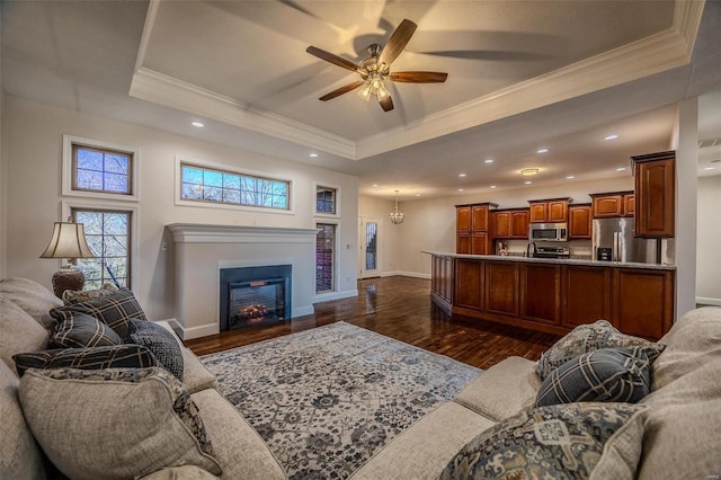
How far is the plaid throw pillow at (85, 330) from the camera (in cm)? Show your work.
Endpoints: (49, 340), (122, 340)
Actual span ~ 33.9 cm
Span in the image = 122 - 49 = 73 px
Focal length ~ 290 px
Distance from the camera = focal length * actual span / span in the image = 290 * 33.9 / 73 = 134.7 cm
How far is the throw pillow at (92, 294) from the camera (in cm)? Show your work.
Endpoints: (61, 298), (117, 289)
Actual span ~ 41.9 cm
Span in the image = sqrt((117 - 61)**2 + (298 - 289)**2) = 57 px
Distance from the camera = focal length * actual span / span in the image = 290 * 41.9 / 57 = 213.2 cm
